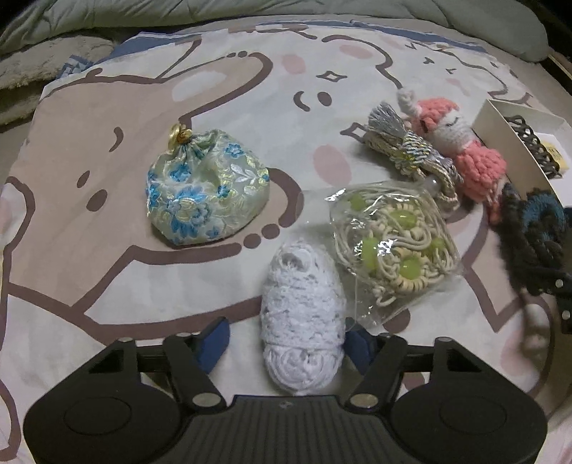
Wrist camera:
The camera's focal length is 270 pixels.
Query: The surface at (488, 185): how much farther than the surface at (94, 378)?
Result: 10.6 centimeters
Query: The surface at (324, 160): how much farther than the surface at (472, 302)?
Result: 4.4 centimeters
Query: Distance of the surface at (167, 289) relative to the surface at (66, 331)?
Result: 9.8 centimeters
